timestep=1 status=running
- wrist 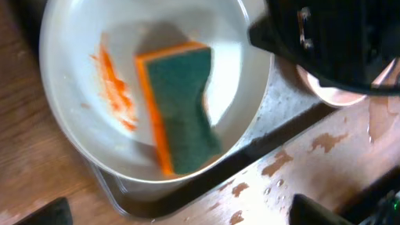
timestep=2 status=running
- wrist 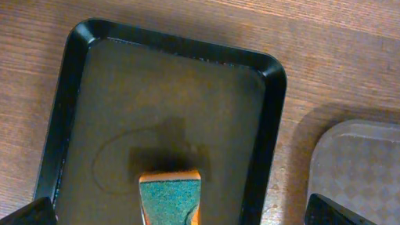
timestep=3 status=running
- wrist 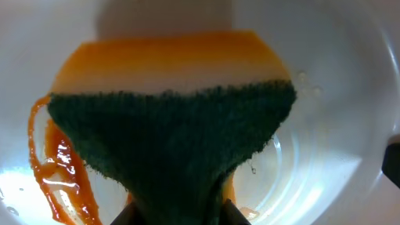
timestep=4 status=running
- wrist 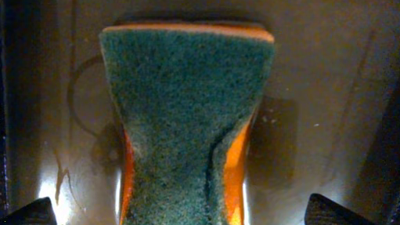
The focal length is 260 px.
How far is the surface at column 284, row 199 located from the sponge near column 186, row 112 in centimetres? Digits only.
7.1
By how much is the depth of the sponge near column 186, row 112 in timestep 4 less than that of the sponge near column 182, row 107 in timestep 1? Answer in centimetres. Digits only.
11.7
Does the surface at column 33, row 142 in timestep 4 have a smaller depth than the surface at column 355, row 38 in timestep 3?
No.
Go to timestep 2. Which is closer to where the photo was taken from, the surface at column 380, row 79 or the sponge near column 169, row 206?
sponge near column 169, row 206
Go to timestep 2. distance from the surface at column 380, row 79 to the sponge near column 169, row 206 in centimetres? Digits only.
25.1
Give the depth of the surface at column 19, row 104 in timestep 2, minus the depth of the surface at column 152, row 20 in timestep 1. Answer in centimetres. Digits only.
4.0
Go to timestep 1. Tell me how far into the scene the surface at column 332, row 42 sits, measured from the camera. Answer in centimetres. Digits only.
15.8
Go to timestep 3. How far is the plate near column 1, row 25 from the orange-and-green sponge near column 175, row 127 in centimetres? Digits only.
5.8
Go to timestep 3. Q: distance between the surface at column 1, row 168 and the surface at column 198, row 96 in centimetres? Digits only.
8.1
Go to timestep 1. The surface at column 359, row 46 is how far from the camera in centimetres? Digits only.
14.8
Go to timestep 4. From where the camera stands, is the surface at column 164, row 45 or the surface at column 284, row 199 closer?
surface at column 164, row 45
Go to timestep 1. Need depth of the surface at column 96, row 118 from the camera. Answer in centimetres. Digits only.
18.5
